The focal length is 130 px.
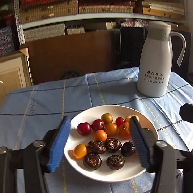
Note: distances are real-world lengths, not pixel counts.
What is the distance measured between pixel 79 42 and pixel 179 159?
3.811ft

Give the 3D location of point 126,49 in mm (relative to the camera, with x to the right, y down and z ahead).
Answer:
(276, -434, 1122)

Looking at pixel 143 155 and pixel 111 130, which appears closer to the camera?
pixel 143 155

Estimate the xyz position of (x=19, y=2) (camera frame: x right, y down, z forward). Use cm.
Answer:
(-67.9, -79.0, 74.4)

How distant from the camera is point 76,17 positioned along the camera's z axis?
96.1 centimetres

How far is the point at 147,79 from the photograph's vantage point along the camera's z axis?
0.474 metres

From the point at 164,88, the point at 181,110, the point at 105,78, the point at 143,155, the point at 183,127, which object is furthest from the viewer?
the point at 105,78

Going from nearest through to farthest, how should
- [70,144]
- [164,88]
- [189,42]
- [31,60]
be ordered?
[70,144], [164,88], [31,60], [189,42]

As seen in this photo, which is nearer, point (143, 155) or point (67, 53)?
point (143, 155)

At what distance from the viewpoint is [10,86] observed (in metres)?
1.024

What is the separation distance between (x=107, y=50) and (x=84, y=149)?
1.044 metres

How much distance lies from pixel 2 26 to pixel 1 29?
9.0 centimetres

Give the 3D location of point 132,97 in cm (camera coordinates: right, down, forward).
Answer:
(14.2, 0.6, 50.4)

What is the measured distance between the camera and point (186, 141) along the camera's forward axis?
0.309 m

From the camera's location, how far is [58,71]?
1158 mm

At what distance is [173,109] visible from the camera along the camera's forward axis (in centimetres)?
43.1

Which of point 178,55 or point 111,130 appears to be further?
point 178,55

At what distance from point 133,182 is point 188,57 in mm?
1578

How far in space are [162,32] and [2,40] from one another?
4.396 feet

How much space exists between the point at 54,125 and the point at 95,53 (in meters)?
0.908

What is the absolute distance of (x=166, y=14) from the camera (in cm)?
102.3

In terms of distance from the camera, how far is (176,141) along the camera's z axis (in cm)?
31.8

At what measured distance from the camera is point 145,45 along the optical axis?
43.7cm
